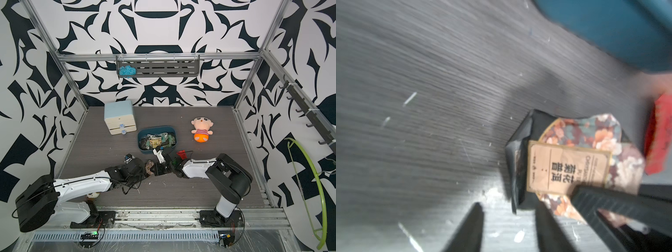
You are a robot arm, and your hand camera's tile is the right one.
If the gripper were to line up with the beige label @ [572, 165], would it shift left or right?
Right
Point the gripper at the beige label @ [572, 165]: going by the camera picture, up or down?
Up
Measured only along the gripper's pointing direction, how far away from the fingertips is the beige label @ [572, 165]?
13 mm
